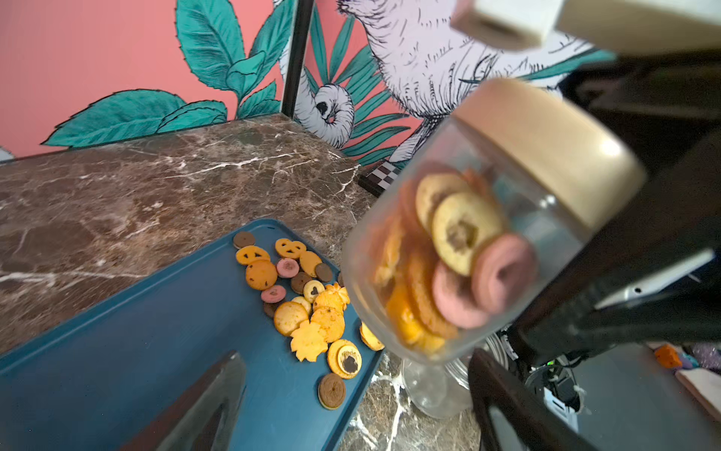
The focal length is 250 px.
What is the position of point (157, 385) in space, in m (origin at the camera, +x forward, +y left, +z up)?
(0.239, 0.187, -0.148)

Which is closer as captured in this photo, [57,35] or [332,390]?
[332,390]

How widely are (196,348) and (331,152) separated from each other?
53.9cm

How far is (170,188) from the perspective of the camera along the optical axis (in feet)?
1.382

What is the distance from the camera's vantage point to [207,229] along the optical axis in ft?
1.275

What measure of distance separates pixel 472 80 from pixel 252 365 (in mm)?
640

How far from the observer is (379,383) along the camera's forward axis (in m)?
0.314

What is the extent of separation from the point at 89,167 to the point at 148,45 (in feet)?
0.763

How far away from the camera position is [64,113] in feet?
1.341

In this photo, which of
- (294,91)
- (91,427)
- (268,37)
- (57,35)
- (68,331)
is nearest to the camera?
(91,427)

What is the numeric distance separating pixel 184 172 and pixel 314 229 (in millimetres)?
252

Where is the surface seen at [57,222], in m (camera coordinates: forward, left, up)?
(0.320, 0.376, -0.005)

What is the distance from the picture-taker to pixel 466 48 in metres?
0.542

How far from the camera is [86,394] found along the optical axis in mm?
220

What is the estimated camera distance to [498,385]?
0.247 ft

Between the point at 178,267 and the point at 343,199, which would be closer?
the point at 178,267

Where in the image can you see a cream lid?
(546, 147)

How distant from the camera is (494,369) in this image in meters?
0.079

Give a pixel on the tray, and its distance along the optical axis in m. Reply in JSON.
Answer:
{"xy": [156, 331], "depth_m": 0.270}
